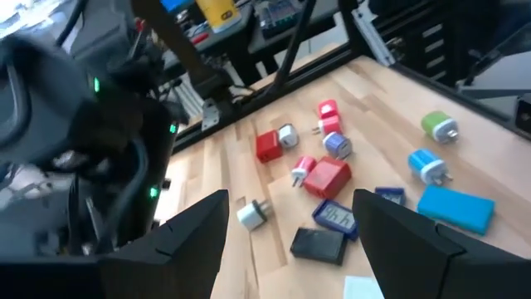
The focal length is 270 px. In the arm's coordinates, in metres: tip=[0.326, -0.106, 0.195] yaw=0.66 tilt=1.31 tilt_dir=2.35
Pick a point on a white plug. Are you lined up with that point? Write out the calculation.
White plug: at (288, 136)
Going straight down, the gripper lands: below the image
Gap right in the image ≈ -0.057 m
Gap up in the image ≈ 0.343 m
Image right, in the arm's axes = (cos(yaw), sin(yaw)) = (cos(0.66), sin(0.66)) = (0.790, 0.613)
Image up, in the arm's axes = (-sin(yaw), cos(yaw)) = (-0.613, 0.790)
Move = gap right × image right + gap up × image up = -0.057 × (0.790, 0.613) + 0.343 × (-0.613, 0.790) = (-0.255, 0.236) m
Goal = tip + move = (0.326, -0.106) + (-0.255, 0.236) = (0.071, 0.130) m
Length of the move = √((-0.255)² + 0.236²) = 0.347 m
Lined up (within 0.02 m)? 0.347 ≥ 0.02, so no
